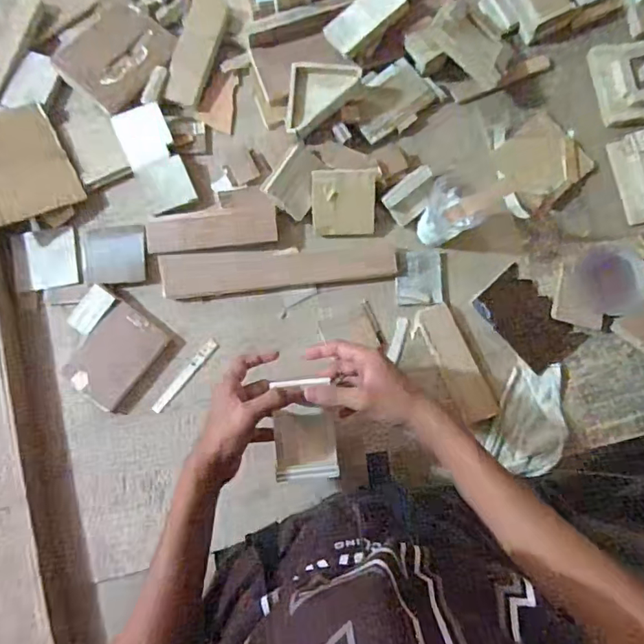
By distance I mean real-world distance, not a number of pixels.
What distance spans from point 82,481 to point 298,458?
30.1 centimetres

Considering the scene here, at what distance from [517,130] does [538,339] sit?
11.93 inches

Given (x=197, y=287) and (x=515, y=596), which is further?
(x=197, y=287)

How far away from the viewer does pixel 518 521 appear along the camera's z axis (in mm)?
415

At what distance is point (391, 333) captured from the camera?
67.1cm

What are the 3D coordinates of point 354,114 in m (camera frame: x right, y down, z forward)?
(0.044, -0.284, 0.688)

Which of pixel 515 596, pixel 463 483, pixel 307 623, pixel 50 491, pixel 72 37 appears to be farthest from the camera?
pixel 72 37

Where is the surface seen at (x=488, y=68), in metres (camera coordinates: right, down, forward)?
(0.227, -0.346, 0.685)

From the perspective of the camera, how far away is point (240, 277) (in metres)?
0.682

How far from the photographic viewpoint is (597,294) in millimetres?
683

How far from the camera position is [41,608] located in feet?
1.935

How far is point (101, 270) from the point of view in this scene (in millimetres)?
671

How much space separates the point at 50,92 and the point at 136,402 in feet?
1.493

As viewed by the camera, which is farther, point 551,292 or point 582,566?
point 551,292

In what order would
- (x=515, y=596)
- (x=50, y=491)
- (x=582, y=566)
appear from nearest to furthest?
1. (x=515, y=596)
2. (x=582, y=566)
3. (x=50, y=491)

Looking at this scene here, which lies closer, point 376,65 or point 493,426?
point 493,426

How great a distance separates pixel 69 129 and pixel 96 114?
1.67 inches

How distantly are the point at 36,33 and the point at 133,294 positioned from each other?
0.411 metres

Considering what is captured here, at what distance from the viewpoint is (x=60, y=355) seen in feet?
2.124

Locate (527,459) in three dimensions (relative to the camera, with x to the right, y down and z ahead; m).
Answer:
(0.266, 0.178, 0.650)

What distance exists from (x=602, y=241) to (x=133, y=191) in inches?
25.61

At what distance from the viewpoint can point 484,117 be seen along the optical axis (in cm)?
72.4

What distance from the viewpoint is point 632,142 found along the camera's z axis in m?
0.710
